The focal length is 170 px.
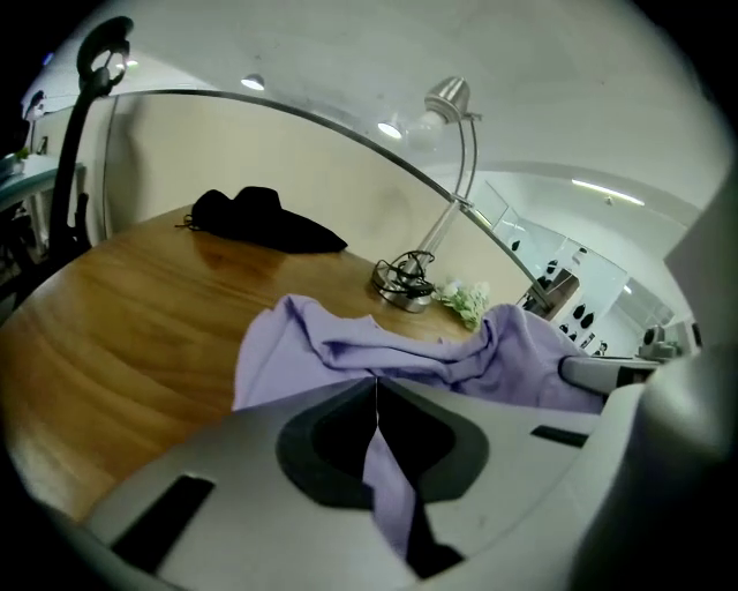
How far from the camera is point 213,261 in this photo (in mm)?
192

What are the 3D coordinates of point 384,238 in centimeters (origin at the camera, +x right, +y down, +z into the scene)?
(3.0, -14.5, 45.3)

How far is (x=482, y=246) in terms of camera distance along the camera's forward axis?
504mm

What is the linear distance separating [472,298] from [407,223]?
0.287 meters

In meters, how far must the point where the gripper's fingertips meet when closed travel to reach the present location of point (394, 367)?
0.068

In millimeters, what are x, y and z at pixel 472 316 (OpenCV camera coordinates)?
(280, 69, 454)

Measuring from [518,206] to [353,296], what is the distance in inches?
173.43

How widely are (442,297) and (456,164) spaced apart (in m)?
3.408

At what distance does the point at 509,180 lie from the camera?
2.511 metres

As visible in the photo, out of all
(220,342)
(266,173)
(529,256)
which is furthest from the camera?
(529,256)

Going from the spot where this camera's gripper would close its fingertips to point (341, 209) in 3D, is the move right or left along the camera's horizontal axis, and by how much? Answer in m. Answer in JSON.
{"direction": "left", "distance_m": 0.085}

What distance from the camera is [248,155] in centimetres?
28.8

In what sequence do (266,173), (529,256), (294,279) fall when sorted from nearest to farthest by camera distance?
(294,279)
(266,173)
(529,256)

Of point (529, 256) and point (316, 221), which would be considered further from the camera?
point (529, 256)

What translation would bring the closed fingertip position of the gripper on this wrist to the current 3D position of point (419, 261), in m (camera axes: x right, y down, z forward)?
(0.089, -0.120, 0.251)

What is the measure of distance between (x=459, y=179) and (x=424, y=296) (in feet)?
0.816

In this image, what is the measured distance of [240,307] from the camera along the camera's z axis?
0.168 metres

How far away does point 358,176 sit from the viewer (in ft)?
1.184

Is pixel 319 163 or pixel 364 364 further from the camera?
pixel 319 163

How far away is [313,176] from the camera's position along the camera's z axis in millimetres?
346

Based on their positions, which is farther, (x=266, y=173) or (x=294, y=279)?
(x=266, y=173)

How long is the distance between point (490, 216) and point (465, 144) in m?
3.827

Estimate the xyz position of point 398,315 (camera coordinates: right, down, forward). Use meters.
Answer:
(0.048, 0.045, 0.330)

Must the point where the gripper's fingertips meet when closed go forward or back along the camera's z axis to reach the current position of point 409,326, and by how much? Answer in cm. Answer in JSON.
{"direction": "forward", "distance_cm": 20.9}

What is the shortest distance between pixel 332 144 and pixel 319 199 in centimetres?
12.9

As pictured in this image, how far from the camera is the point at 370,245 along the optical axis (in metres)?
0.458

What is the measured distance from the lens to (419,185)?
38.9cm
